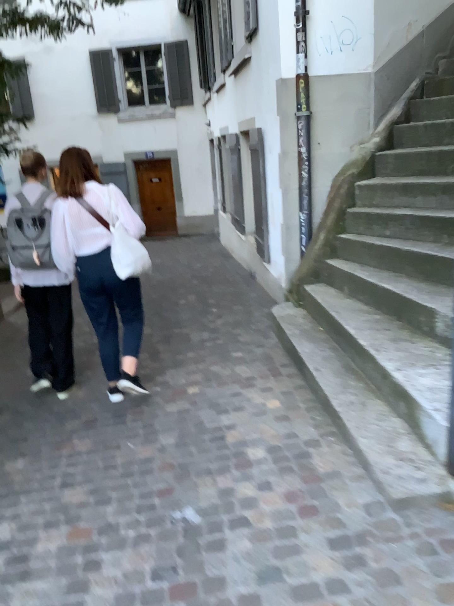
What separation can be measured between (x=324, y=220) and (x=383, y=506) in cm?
269

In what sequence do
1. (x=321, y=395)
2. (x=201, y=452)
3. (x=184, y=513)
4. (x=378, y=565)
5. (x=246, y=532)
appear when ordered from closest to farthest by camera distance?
(x=378, y=565), (x=246, y=532), (x=184, y=513), (x=201, y=452), (x=321, y=395)

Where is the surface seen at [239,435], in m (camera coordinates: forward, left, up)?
(2.86, -0.07, -0.78)

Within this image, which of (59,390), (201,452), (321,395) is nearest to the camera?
(201,452)

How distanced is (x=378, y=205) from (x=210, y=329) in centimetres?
192

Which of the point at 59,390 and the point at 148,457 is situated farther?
the point at 59,390

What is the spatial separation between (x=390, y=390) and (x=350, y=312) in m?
0.98

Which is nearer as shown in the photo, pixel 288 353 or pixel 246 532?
pixel 246 532

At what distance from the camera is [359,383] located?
297 centimetres

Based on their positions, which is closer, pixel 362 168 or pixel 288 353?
pixel 288 353

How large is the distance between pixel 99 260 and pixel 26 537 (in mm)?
1598

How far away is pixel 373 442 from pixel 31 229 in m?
2.47

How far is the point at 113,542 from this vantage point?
2117mm

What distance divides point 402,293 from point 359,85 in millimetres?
2142

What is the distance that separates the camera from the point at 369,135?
179 inches

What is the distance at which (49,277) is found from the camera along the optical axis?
11.2 feet

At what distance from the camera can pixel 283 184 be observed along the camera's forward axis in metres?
4.73

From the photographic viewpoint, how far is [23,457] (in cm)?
293

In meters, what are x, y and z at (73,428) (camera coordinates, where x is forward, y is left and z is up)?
(3.21, 0.97, -0.84)

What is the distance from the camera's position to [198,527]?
213 centimetres

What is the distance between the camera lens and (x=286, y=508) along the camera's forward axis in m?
2.17

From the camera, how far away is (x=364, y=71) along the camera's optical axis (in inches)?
174

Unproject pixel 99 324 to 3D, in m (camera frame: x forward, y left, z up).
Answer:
(3.34, 0.83, -0.18)
